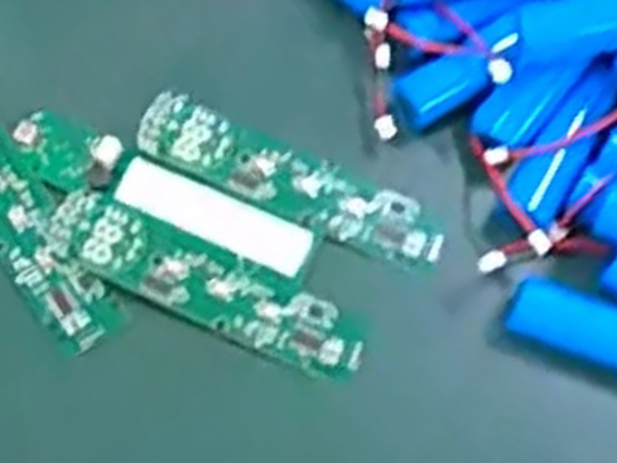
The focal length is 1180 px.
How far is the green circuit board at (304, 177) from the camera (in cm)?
42.6
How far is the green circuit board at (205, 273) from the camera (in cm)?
41.0
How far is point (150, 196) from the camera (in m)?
0.422
